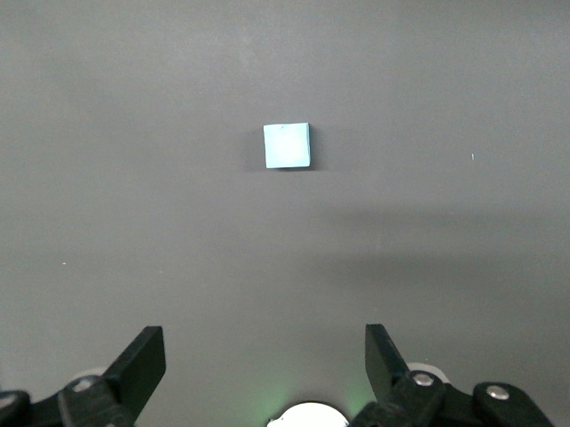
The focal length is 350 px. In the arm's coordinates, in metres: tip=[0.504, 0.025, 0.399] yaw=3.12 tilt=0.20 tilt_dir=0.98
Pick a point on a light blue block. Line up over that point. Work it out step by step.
Light blue block: at (288, 146)
Where the gripper would land: (307, 192)
Gap right in the image ~ -0.025 m
Gap up in the image ~ 0.075 m
Image right, in the arm's axes = (cos(yaw), sin(yaw)) = (cos(3.12), sin(3.12)) = (-1.000, 0.022)
Image up, in the arm's axes = (-sin(yaw), cos(yaw)) = (-0.022, -1.000)
Move = gap right * image right + gap up * image up = -0.025 * (-1.000, 0.022) + 0.075 * (-0.022, -1.000) = (0.023, -0.076) m
Goal = tip + move = (0.504, 0.025) + (0.023, -0.076) = (0.527, -0.051) m
Distance to move = sqrt(0.023**2 + (-0.076)**2) = 0.079 m
Lined up already (within 0.02 m)? 0.079 >= 0.02, so no
